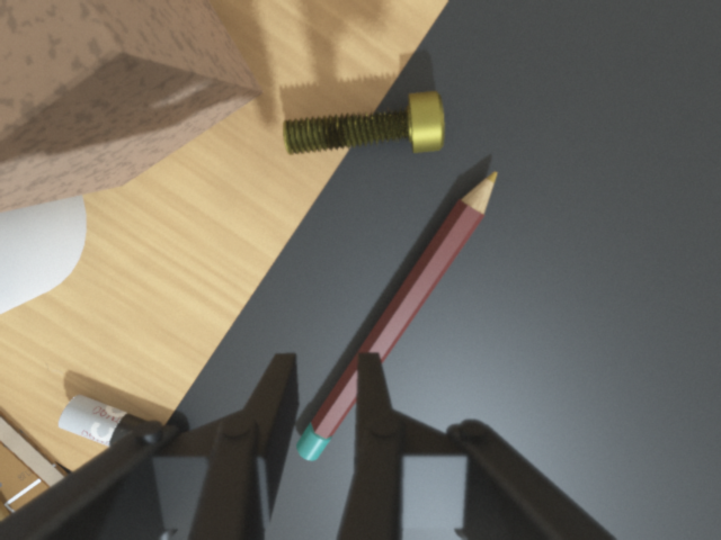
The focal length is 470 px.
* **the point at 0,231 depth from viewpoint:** 13.8 cm
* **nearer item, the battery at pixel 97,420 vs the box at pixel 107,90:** the box
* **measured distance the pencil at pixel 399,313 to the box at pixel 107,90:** 11.6 cm
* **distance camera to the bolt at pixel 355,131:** 15.0 cm
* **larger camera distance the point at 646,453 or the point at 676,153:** the point at 646,453
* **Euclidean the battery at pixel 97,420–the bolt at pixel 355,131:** 15.5 cm
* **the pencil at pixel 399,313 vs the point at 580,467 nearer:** the pencil at pixel 399,313
